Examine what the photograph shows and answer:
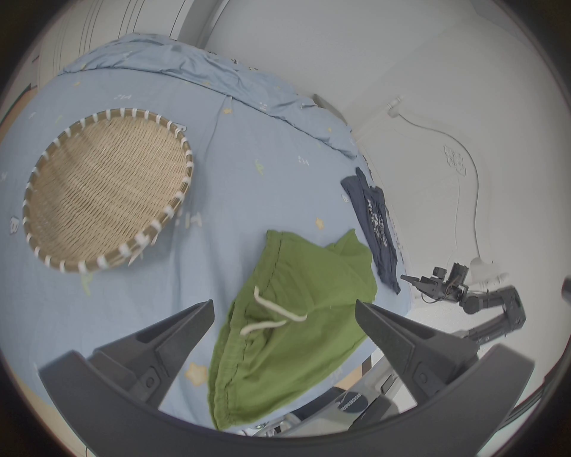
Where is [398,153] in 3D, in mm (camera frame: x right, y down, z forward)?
(807, -530, 875)

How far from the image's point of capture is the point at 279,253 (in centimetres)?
27.4

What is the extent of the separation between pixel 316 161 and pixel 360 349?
663mm

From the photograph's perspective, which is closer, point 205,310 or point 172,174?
point 205,310

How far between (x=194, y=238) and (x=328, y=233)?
1.141 ft

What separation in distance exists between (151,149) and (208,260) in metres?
0.229

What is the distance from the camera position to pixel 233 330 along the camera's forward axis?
0.186 metres

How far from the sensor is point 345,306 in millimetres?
352

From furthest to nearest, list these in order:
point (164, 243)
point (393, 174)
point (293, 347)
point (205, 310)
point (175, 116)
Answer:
1. point (393, 174)
2. point (175, 116)
3. point (293, 347)
4. point (164, 243)
5. point (205, 310)

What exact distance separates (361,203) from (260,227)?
0.540 m

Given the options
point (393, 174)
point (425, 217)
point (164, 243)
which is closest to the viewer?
point (164, 243)

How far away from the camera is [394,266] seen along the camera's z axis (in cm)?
65.1

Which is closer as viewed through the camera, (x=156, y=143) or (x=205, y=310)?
(x=205, y=310)

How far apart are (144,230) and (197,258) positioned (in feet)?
0.341

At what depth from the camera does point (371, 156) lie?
1.070 metres

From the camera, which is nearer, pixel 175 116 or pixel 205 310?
pixel 205 310

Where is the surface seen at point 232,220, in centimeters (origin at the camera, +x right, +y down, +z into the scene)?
(-10.0, -1.5, 28.5)

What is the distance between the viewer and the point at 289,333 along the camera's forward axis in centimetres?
23.6

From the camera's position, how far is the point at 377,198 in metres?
0.766

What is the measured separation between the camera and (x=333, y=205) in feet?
1.705

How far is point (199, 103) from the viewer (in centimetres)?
34.3

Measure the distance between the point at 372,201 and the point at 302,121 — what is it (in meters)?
0.528

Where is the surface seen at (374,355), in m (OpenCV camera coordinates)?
(0.292, 0.415, 0.370)
